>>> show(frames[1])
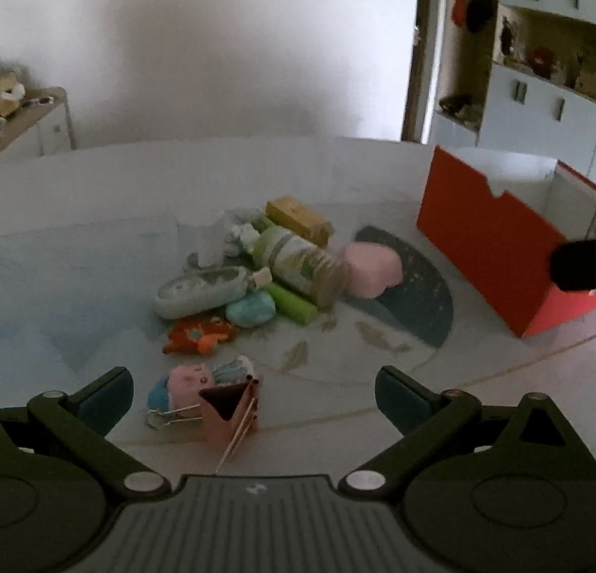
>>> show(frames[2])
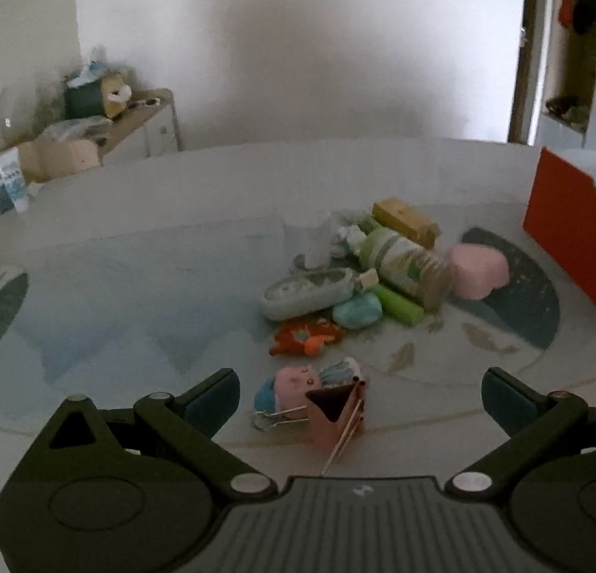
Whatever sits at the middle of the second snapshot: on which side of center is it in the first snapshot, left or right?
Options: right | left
left
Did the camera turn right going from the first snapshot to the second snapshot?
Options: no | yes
no
